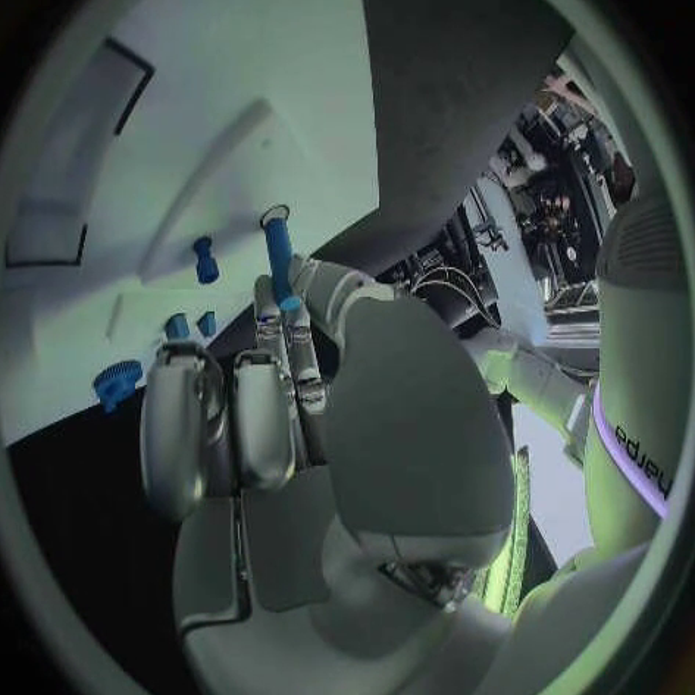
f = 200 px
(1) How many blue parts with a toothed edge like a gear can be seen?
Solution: Just one
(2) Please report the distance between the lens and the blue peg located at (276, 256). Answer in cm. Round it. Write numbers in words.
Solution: twelve centimetres
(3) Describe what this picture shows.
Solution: A robot hand with grey and metallic fingers reaches toward small blue parts on a white surface, with another robot arm and cluttered equipment in the background.
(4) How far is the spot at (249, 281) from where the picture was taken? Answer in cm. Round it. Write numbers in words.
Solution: nineteen centimetres
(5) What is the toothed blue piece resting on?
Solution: The white surface
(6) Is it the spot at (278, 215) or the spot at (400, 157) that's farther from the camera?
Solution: the spot at (400, 157)
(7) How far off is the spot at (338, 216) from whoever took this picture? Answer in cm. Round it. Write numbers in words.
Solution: eighteen centimetres
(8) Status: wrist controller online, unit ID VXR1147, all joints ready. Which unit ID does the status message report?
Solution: The unit ID is VXR1147.
